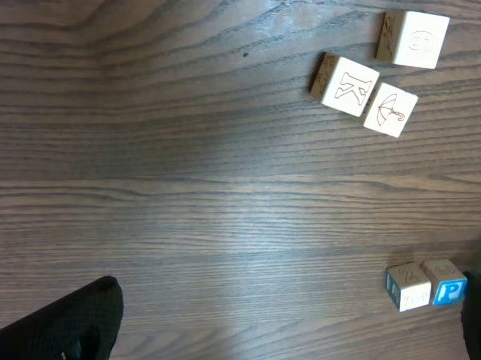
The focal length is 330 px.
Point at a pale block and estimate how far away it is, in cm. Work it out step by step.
Position in the image: (343, 86)
Edges: (318, 74), (369, 95)
Size in pixels = sqrt((369 - 318)^2 + (95 - 74)^2) = 55 px
True size: about 3.6 cm
Depth = focal length * true size / size in pixels = 330 * 3.6 / 55 = 21.6 cm
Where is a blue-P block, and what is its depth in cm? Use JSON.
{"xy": [450, 291], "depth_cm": 31.0}
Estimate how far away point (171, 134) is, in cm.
22.2
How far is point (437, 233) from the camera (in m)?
0.31
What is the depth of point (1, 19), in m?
0.18
